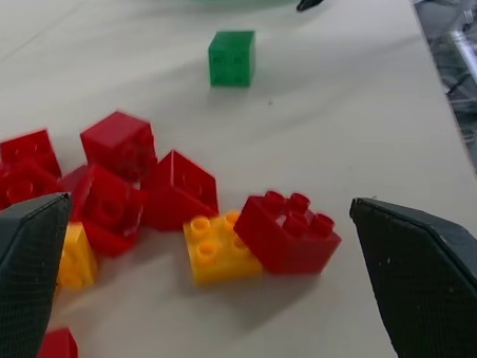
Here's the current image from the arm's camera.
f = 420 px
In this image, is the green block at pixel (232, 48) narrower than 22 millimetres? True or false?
False.

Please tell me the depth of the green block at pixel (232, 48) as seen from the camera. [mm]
Approx. 319 millimetres.

